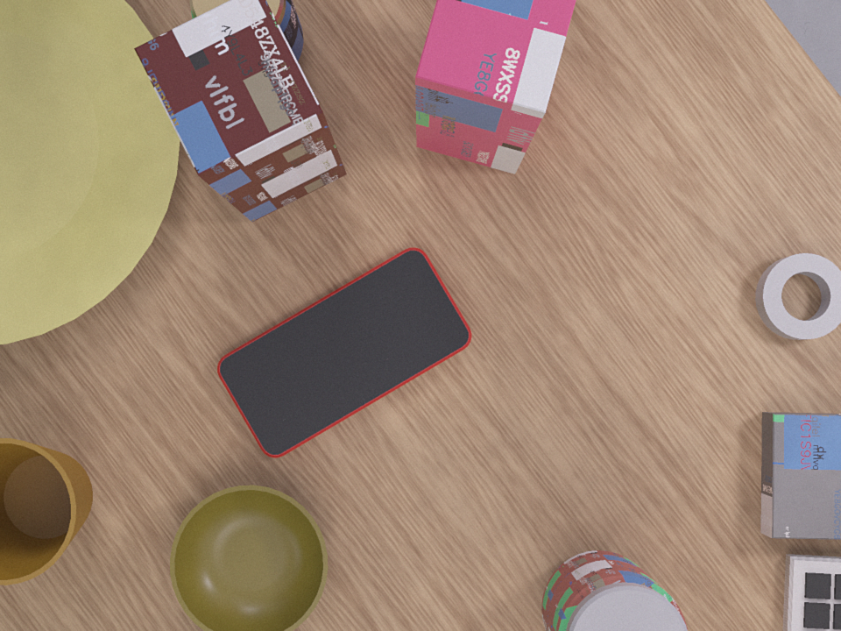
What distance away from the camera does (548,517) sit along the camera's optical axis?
0.828 m

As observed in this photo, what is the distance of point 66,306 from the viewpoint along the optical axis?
815mm

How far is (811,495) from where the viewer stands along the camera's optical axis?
0.801 m

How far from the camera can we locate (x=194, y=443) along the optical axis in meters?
0.830

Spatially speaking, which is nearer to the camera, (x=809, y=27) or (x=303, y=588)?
(x=303, y=588)

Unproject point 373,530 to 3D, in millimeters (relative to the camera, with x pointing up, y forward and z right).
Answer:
(-141, 827, -31)

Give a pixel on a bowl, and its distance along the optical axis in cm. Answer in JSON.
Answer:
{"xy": [249, 562], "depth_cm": 82.3}

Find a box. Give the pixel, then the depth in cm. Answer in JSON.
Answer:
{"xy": [243, 107], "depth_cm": 63.2}

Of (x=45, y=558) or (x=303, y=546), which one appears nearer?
(x=45, y=558)

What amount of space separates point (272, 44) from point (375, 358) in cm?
25.6

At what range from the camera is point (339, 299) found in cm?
82.5

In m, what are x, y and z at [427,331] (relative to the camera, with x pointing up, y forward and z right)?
(-0.011, 0.825, 0.004)

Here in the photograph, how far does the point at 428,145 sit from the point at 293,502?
24.6 cm

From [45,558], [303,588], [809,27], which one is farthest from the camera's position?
[809,27]

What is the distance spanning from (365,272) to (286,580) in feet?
0.681

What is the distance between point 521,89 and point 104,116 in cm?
32.8

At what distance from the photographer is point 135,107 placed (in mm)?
826

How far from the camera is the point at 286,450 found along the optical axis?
2.695ft

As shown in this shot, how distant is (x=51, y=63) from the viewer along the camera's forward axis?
2.743 feet
